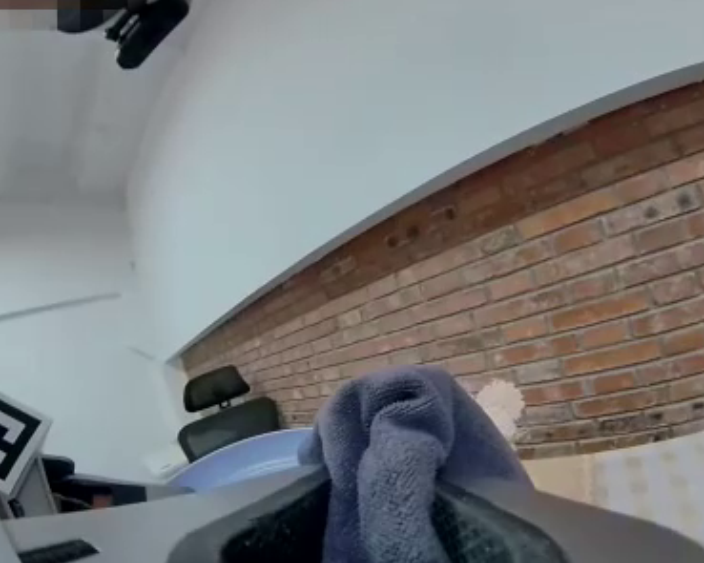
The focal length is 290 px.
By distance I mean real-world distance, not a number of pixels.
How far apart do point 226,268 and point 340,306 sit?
62.9 cm

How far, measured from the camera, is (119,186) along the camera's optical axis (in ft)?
8.642

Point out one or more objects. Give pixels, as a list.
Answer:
- bunched cloth (395,479)

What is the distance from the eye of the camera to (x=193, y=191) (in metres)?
1.497

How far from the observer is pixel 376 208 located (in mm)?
756

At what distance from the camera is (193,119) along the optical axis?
1480 mm

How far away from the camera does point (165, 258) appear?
192.2 centimetres

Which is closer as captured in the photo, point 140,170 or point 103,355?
point 103,355

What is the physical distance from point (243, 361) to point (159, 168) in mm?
1563

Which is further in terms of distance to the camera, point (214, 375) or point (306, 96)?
point (214, 375)

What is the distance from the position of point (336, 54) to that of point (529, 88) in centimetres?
59.2

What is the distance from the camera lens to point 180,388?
93.13 inches

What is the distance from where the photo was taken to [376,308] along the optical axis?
3.114 feet

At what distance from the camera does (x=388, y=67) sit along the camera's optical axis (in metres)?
0.698

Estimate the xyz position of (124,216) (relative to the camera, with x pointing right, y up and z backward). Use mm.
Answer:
(-2434, 760, -2688)

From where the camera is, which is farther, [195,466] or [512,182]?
[512,182]

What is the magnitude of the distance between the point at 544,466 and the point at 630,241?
54.5 cm

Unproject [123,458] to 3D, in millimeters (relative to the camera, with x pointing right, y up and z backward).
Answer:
(-1949, -1404, -1774)
